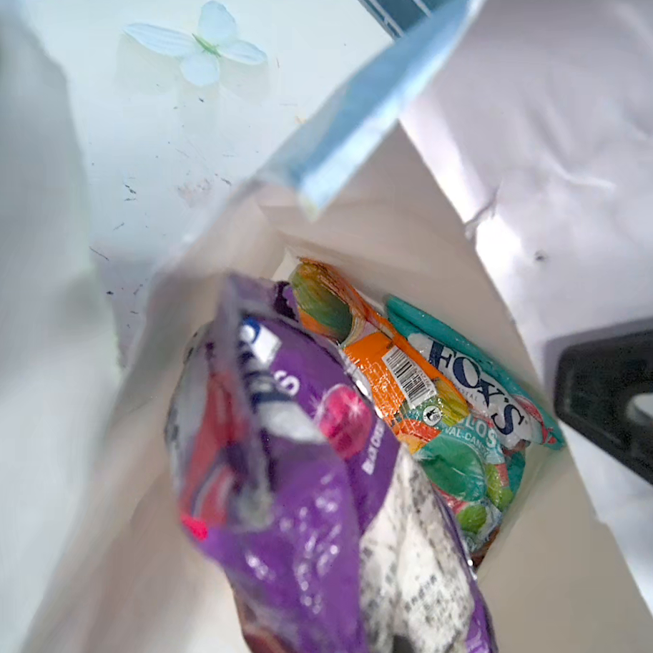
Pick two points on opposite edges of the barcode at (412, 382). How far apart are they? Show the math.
Physical size ≈ 3.2 cm
Edge pixels: (395, 347), (423, 402)
Apparent size = sqrt((423 - 395)^2 + (402 - 347)^2) = 62 px
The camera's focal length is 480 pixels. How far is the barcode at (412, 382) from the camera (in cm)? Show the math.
Distance from the camera = focal length * physical size / apparent size = 480 * 3.2 / 62 = 24.8 cm
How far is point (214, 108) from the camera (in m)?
0.402
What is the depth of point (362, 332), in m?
0.247
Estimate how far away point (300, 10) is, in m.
0.492
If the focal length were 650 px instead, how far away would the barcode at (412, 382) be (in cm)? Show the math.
Distance from the camera = focal length * physical size / apparent size = 650 * 3.2 / 62 = 33.5 cm
